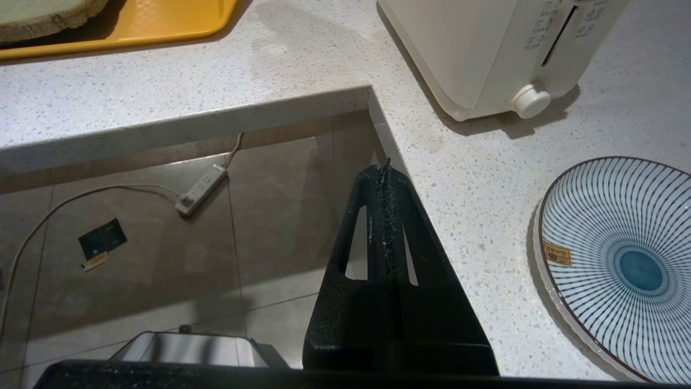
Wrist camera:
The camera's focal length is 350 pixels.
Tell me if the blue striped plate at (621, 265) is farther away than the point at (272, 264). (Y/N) N
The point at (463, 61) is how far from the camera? It's about 11 in away.
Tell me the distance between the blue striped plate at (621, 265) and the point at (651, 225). It comes to 2 in.
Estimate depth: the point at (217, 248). 46 in, roughly.
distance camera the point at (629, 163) Depth: 12 in.
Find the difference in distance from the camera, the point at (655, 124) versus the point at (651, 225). The point at (655, 124) is 3 in farther back.
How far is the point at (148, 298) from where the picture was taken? Looks like 42 in.
